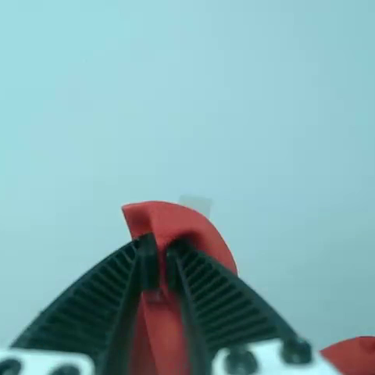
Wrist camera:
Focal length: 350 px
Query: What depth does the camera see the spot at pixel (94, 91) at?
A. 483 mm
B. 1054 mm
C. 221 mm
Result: A
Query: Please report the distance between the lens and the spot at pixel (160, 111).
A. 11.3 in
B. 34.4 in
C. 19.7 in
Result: C
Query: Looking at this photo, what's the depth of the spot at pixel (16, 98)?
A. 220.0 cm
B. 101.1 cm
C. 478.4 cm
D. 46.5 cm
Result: D
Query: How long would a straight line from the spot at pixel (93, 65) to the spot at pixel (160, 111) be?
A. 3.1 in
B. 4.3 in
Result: B
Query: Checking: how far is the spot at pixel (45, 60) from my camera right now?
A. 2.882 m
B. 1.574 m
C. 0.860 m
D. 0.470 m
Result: D
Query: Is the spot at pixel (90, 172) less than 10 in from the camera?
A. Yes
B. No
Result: B
